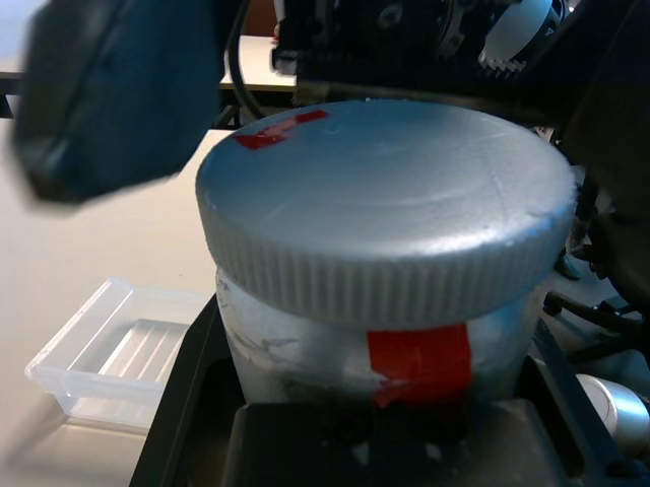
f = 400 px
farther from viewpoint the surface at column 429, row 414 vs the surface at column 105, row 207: the surface at column 105, row 207
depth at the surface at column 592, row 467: 2.4 inches
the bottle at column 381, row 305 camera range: 2.2 inches
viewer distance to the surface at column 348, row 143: 2.9 inches
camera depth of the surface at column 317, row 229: 2.2 inches
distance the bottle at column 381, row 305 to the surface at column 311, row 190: 0.8 inches
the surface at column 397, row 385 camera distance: 2.4 inches
